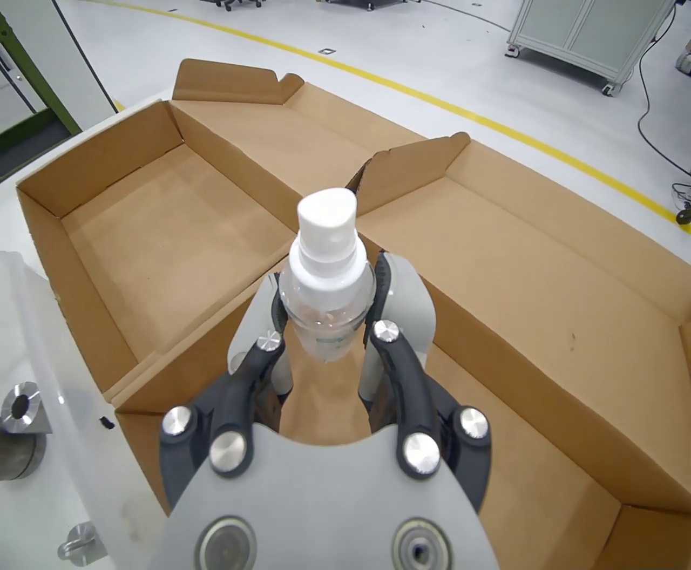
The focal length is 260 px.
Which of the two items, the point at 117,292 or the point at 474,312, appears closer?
the point at 474,312

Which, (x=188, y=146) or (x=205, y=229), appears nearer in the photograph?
(x=205, y=229)

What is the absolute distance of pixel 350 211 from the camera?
7.3 centimetres

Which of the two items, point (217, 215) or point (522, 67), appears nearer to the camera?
point (217, 215)

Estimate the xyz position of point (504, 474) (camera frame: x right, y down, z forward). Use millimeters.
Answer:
(133, 158, 186)

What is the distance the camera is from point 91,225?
0.321m

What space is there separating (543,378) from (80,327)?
13.73 inches

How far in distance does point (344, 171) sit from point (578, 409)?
0.287 m

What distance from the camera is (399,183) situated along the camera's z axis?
259 mm

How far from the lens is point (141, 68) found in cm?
201.1

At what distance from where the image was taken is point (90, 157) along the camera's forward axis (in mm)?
318

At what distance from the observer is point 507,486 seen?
7.17 inches

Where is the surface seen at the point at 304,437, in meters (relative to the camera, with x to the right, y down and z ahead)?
(-0.025, 0.134, 0.206)

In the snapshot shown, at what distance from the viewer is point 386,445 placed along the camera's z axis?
59 millimetres

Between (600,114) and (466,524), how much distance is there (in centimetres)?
272.3

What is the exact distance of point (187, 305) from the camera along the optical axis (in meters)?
0.264

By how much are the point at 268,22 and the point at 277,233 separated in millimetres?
3424
